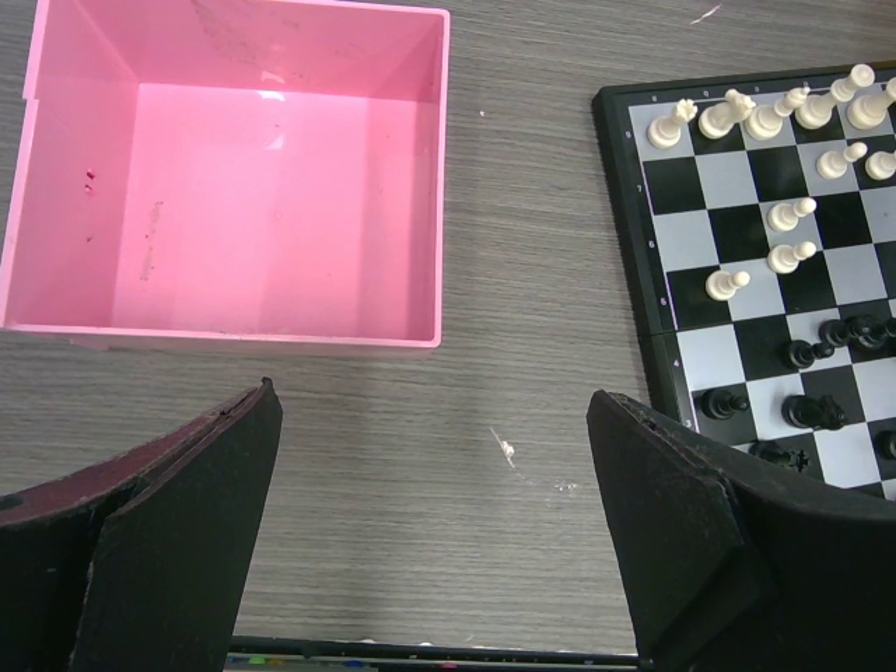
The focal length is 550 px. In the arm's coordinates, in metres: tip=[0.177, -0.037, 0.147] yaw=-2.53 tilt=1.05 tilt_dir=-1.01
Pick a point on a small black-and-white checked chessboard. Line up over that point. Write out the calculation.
Small black-and-white checked chessboard: pixel (692, 202)
Where the gripper would land: (414, 418)
Offset right in the image ≈ 0.150 m
Offset up in the image ≈ 0.116 m
Image right, in the arm's axes = (cos(yaw), sin(yaw)) = (cos(-2.53), sin(-2.53)) = (-0.819, -0.574)
Image up, in the arm's axes = (-sin(yaw), cos(yaw)) = (0.574, -0.819)
Move = offset right * image right + offset up * image up = 0.150 * (-0.819, -0.574) + 0.116 * (0.574, -0.819) = (-0.056, -0.181) m
New position = tip + move = (0.177, -0.037) + (-0.056, -0.181) = (0.121, -0.218) m
Length of the move = sqrt((-0.056)^2 + (-0.181)^2) = 0.189 m
Lined up before the move (within 0.02 m)? 0.189 >= 0.02, so no
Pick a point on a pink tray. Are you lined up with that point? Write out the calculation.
Pink tray: pixel (231, 171)
Where the gripper would land: (414, 418)
Offset right in the image ≈ -0.098 m
Offset up in the image ≈ 0.130 m
Image right, in the arm's axes = (cos(yaw), sin(yaw)) = (cos(-2.53), sin(-2.53)) = (-0.819, -0.574)
Image up, in the arm's axes = (-sin(yaw), cos(yaw)) = (0.574, -0.819)
Move = offset right * image right + offset up * image up = -0.098 * (-0.819, -0.574) + 0.130 * (0.574, -0.819) = (0.155, -0.050) m
New position = tip + move = (0.177, -0.037) + (0.155, -0.050) = (0.332, -0.087) m
Length of the move = sqrt(0.155^2 + (-0.050)^2) = 0.163 m
Lined up (within 0.02 m)? 0.163 >= 0.02, so no
